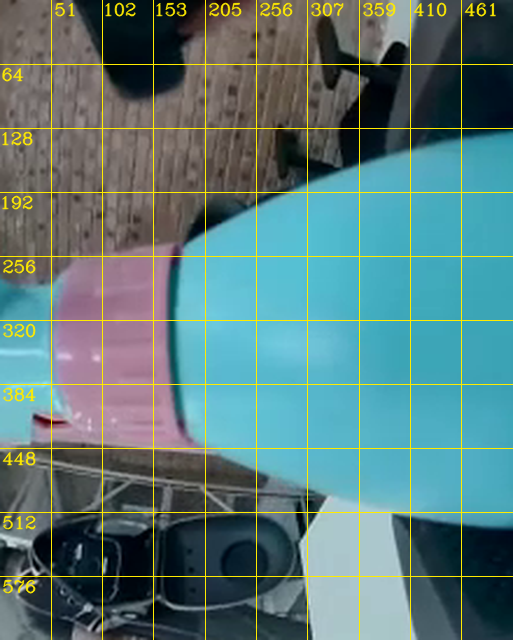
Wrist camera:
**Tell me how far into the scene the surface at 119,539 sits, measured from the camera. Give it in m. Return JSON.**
{"result_m": 1.00}

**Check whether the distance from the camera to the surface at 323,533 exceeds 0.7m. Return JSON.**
{"result": false}

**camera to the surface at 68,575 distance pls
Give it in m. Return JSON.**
{"result_m": 0.87}

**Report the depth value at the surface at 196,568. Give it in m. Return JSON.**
{"result_m": 0.99}

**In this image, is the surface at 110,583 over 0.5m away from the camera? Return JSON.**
{"result": true}

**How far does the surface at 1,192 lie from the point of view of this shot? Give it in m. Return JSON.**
{"result_m": 1.40}

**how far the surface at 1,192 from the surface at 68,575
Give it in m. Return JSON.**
{"result_m": 1.67}

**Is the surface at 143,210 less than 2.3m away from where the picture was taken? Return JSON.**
{"result": true}

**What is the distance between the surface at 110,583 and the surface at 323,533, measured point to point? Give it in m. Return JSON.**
{"result_m": 0.92}

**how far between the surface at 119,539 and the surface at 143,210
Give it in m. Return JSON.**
{"result_m": 1.34}

